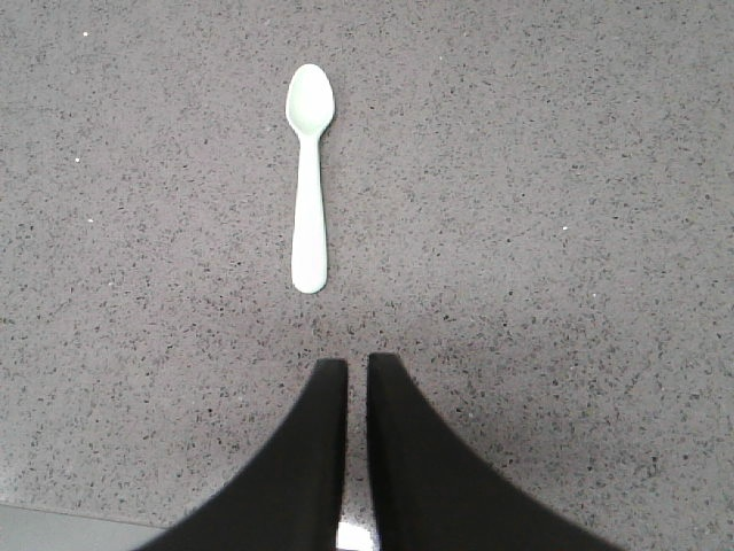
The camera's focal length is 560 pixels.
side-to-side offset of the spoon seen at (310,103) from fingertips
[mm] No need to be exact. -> left: 25
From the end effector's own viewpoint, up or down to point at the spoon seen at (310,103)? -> up
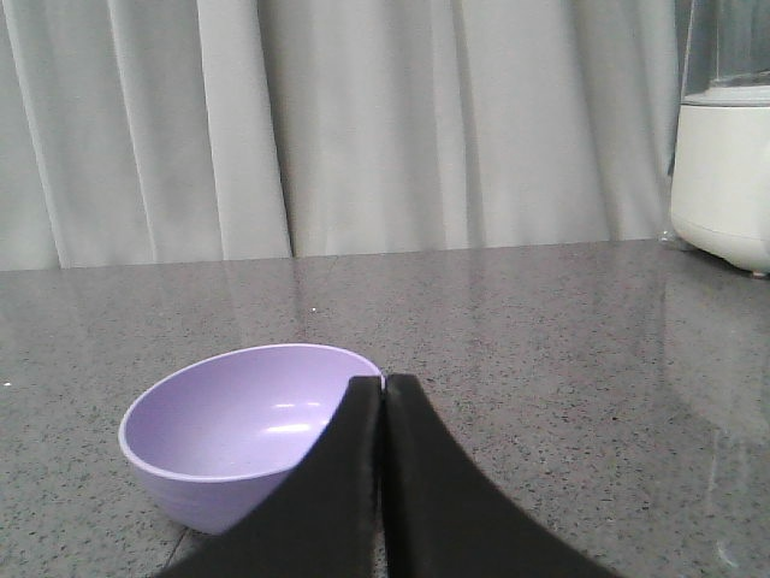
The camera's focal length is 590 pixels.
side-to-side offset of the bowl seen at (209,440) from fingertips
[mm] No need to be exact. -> left: 97
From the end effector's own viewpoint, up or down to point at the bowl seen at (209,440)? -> down
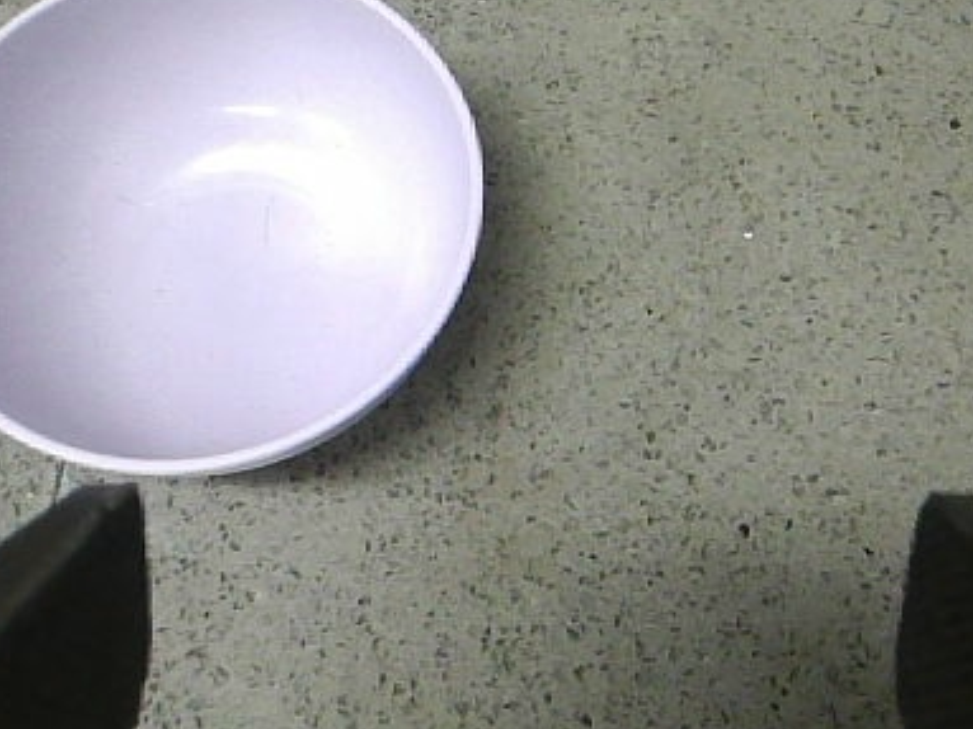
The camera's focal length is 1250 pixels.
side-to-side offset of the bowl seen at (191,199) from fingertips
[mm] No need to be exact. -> left: 89
